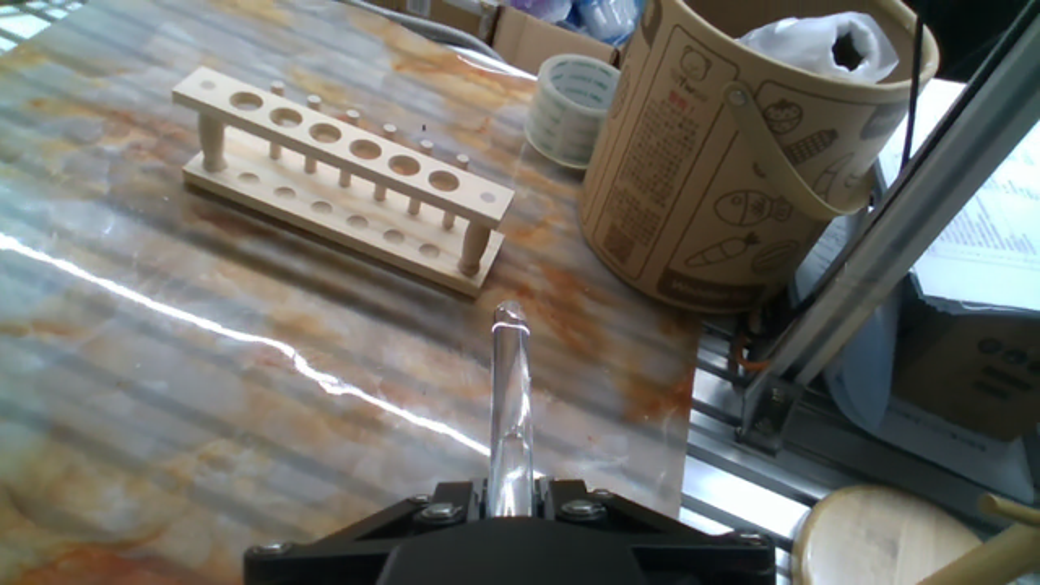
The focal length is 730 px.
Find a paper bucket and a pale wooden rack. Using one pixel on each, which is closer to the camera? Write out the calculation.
Paper bucket: pixel (723, 177), depth ≈ 49.8 cm
Pale wooden rack: pixel (257, 168), depth ≈ 56.4 cm
Depths: 49.8 < 56.4
Closer to the camera: paper bucket
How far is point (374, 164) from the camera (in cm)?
49.0
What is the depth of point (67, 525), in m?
0.375
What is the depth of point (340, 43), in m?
0.728
